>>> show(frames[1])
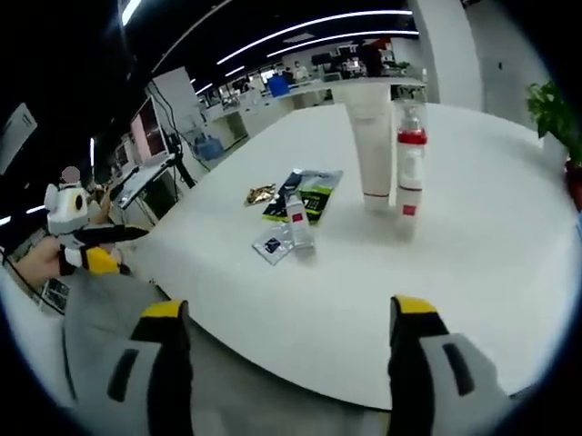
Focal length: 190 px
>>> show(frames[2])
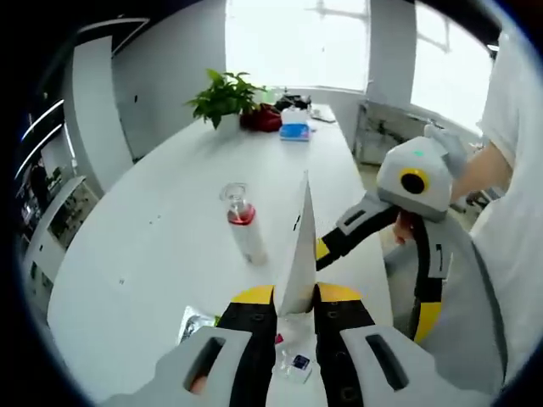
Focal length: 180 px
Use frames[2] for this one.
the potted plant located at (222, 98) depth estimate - 69.7 cm.
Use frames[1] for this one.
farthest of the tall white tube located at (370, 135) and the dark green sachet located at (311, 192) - The dark green sachet.
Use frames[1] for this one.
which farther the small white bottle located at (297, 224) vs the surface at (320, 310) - The small white bottle located at (297, 224).
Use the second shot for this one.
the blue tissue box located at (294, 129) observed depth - 73.5 cm.
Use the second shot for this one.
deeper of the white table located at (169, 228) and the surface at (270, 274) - The white table located at (169, 228).
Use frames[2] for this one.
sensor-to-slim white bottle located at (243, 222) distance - 24.5 cm.
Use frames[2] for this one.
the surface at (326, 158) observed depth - 63.3 cm.
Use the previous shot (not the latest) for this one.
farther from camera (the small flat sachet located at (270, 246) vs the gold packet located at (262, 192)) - The gold packet.
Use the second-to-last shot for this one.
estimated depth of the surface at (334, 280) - 21.5 cm.
